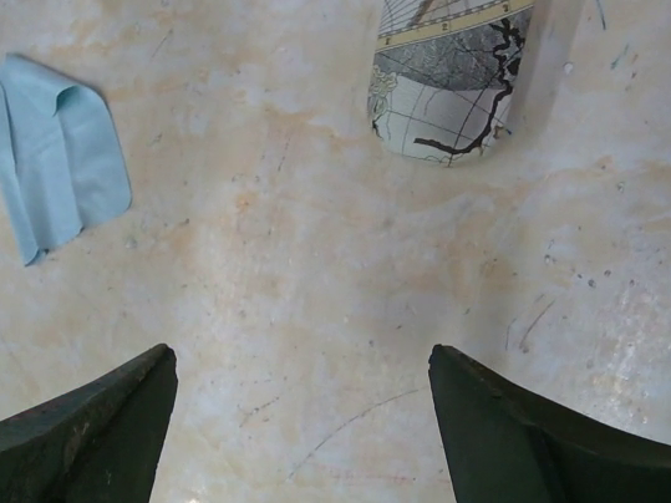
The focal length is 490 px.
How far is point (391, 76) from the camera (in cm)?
20.3
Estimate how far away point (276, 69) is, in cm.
26.0
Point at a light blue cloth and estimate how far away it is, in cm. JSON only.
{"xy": [46, 125], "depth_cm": 32.1}
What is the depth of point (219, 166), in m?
0.277
